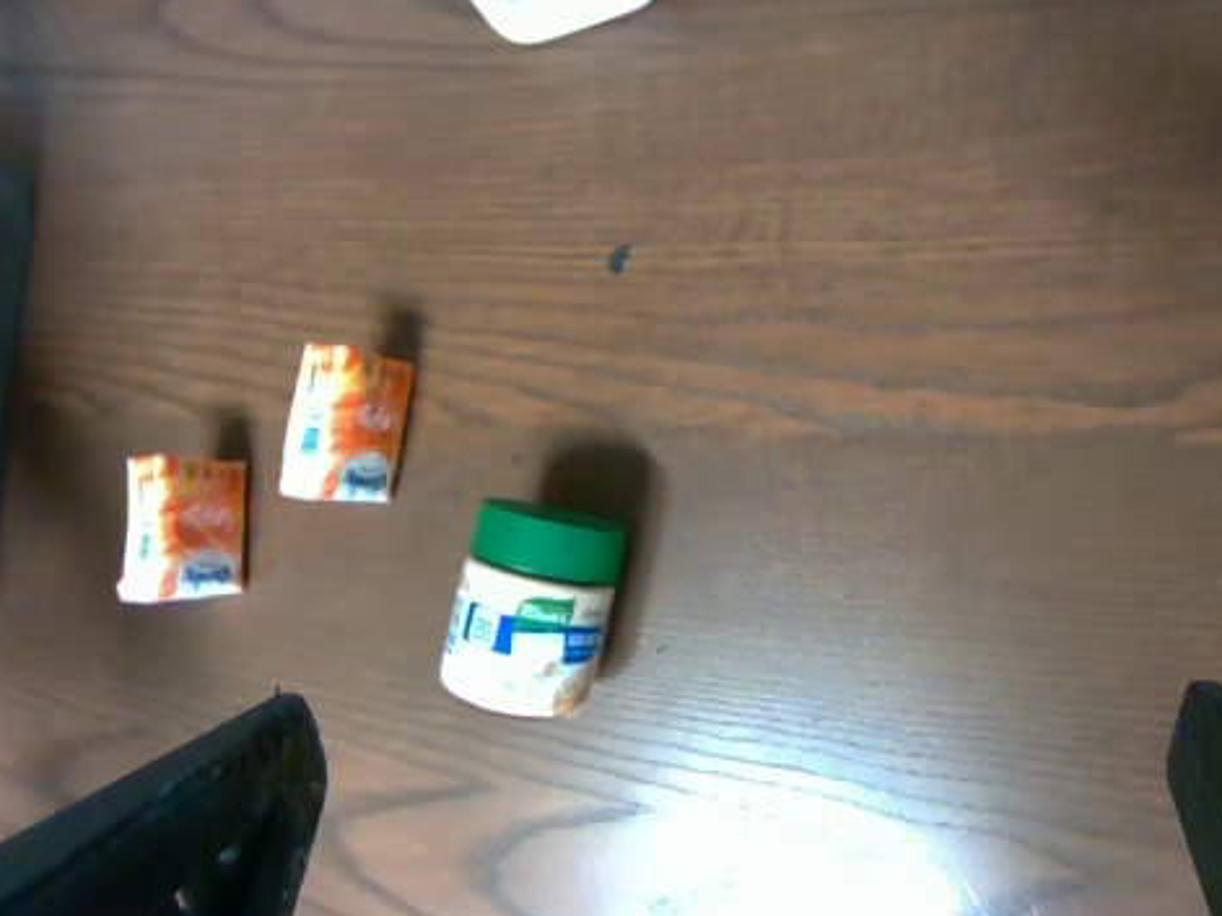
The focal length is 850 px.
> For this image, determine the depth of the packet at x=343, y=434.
In this image, the depth of the packet at x=343, y=434 is roughly 402 mm.
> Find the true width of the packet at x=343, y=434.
The estimated width of the packet at x=343, y=434 is 52 mm.
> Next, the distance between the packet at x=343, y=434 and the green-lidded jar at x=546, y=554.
The Euclidean distance from the packet at x=343, y=434 to the green-lidded jar at x=546, y=554 measures 132 mm.
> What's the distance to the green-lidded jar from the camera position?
Looking through the camera, the green-lidded jar is about 349 mm away.
